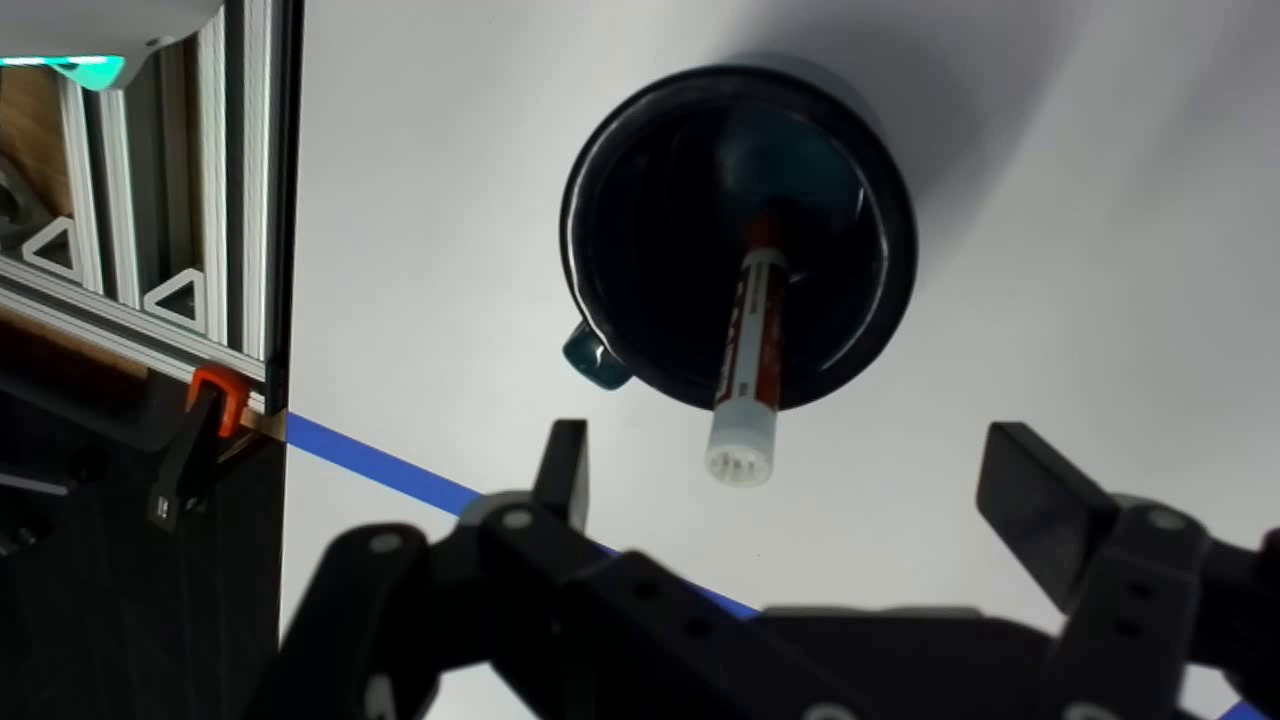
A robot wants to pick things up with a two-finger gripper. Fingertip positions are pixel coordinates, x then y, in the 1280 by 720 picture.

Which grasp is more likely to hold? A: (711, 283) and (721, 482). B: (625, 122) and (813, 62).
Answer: A

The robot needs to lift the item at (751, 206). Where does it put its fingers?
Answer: [[561, 381], [859, 436]]

